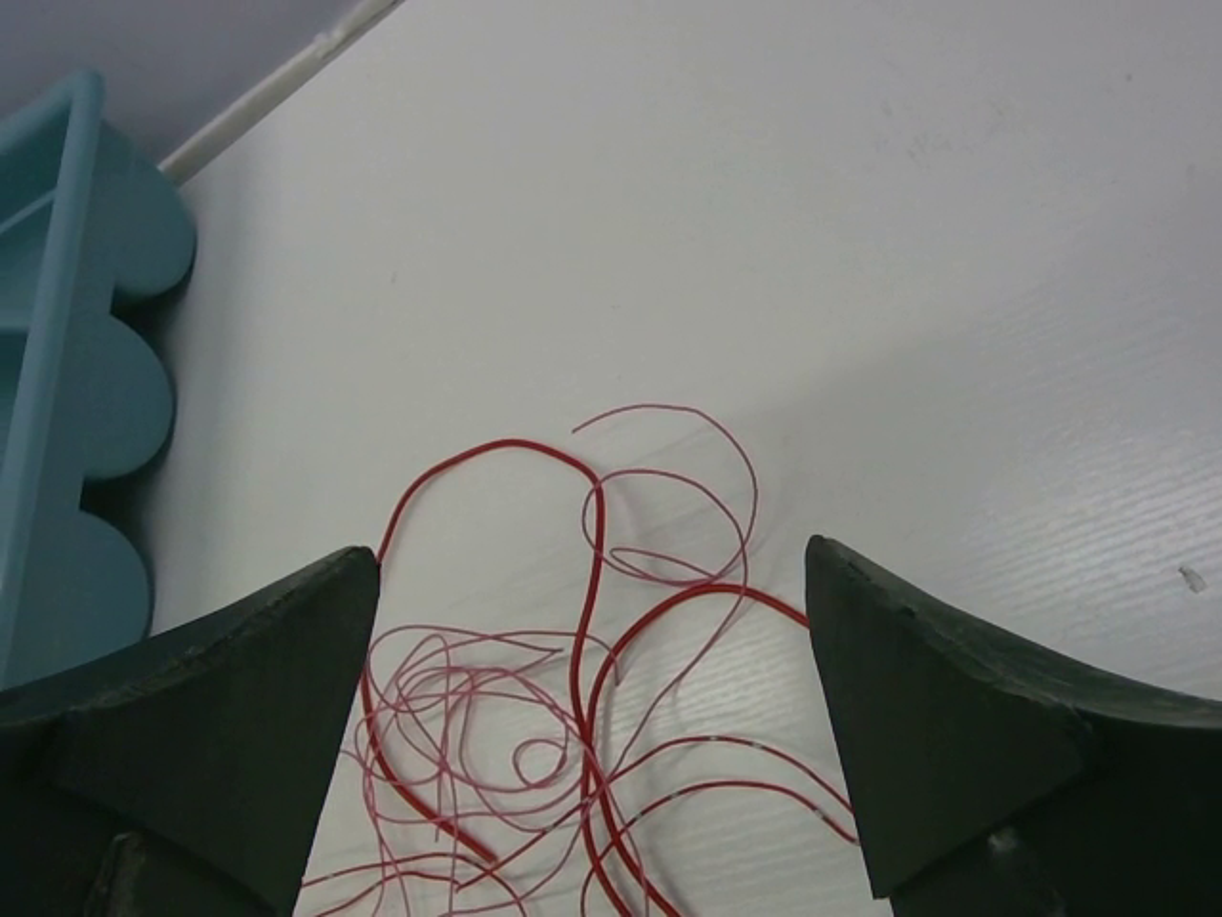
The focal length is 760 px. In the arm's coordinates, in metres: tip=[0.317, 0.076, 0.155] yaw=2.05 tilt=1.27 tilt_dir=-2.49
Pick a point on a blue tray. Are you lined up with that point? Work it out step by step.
Blue tray: pixel (96, 230)
Spot straight below the gripper: (795, 635)
Error right in the image ≈ -0.354 m
Error up in the image ≈ 0.243 m
Image right, in the arm's axes = (cos(yaw), sin(yaw)) = (cos(2.05), sin(2.05)) = (-0.461, 0.887)
Image up, in the arm's axes = (-sin(yaw), cos(yaw)) = (-0.887, -0.461)
Move = error right × image right + error up × image up = -0.354 × (-0.461, 0.887) + 0.243 × (-0.887, -0.461) = (-0.052, -0.426) m
Target = tip + move = (0.317, 0.076) + (-0.052, -0.426) = (0.265, -0.350) m
Length of the move = √((-0.052)² + (-0.426)²) = 0.429 m
Lined up (within 0.02 m)? 0.429 ≥ 0.02, so no
